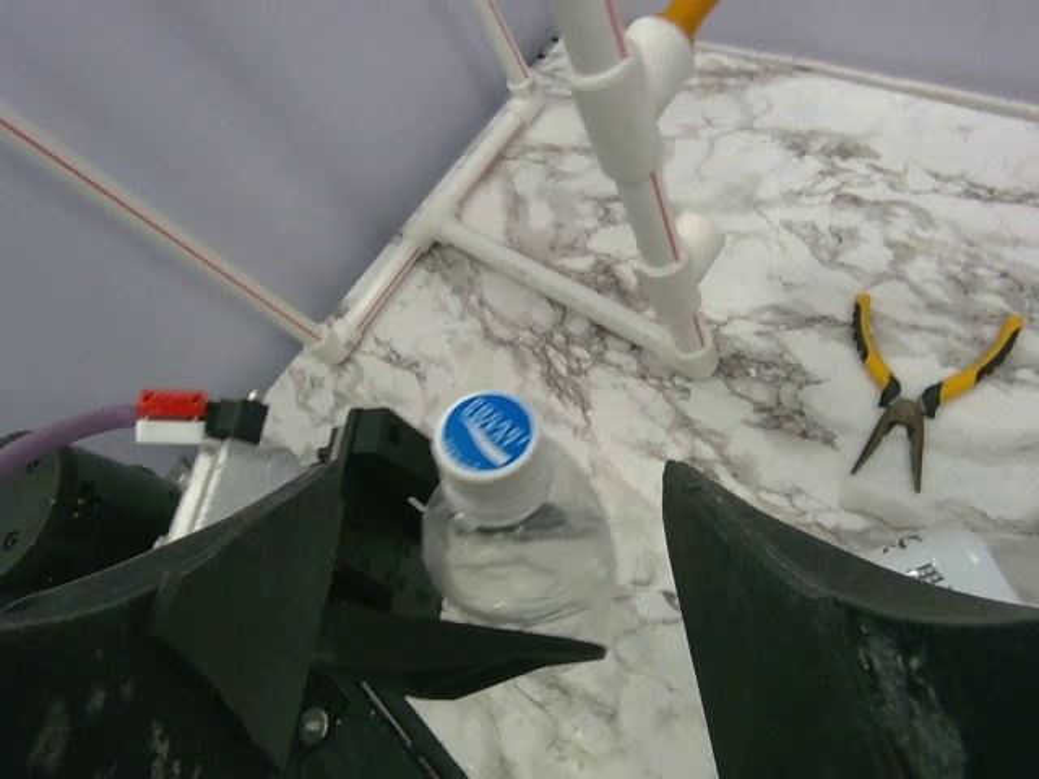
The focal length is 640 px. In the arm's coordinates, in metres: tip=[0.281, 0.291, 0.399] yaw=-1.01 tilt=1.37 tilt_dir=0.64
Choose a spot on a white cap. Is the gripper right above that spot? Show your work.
White cap: at (489, 453)
Spot straight below the gripper: (595, 551)
Gap right in the image ~ -0.009 m
Gap up in the image ~ 0.012 m
Image right, in the arm's axes = (cos(yaw), sin(yaw)) = (cos(-1.01), sin(-1.01)) = (0.532, -0.847)
Image up, in the arm's axes = (-sin(yaw), cos(yaw)) = (0.847, 0.532)
Move = gap right * image right + gap up * image up = -0.009 * (0.532, -0.847) + 0.012 * (0.847, 0.532) = (0.005, 0.014) m
Goal = tip + move = (0.281, 0.291) + (0.005, 0.014) = (0.286, 0.305) m
Length of the move = sqrt(0.005**2 + 0.014**2) = 0.015 m
Lined up (within 0.02 m)? 0.015 < 0.02, so yes
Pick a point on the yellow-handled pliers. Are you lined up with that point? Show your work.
Yellow-handled pliers: at (903, 413)
Spot straight below the gripper: (595, 551)
Gap right in the image ~ 0.157 m
Gap up in the image ~ 0.152 m
Image right, in the arm's axes = (cos(yaw), sin(yaw)) = (cos(-1.01), sin(-1.01)) = (0.532, -0.847)
Image up, in the arm's axes = (-sin(yaw), cos(yaw)) = (0.847, 0.532)
Move = gap right * image right + gap up * image up = 0.157 * (0.532, -0.847) + 0.152 * (0.847, 0.532) = (0.212, -0.052) m
Goal = tip + move = (0.281, 0.291) + (0.212, -0.052) = (0.493, 0.239) m
Length of the move = sqrt(0.212**2 + (-0.052)**2) = 0.218 m
Lined up (within 0.02 m)? 0.218 >= 0.02, so no
